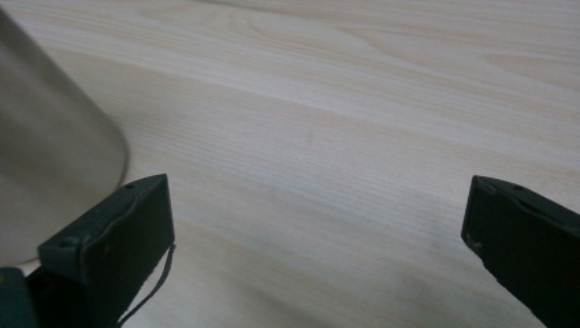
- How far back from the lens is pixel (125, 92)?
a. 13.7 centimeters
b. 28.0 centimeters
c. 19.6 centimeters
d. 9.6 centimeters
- c.
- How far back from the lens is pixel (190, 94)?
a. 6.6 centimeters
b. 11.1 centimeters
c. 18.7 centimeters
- c.
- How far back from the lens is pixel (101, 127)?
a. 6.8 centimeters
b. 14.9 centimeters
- b.
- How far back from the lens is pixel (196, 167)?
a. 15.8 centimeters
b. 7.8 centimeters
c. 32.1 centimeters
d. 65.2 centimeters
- a.
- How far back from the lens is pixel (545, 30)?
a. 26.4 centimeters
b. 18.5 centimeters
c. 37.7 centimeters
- b.
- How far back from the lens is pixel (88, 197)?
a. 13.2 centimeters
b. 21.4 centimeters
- a.
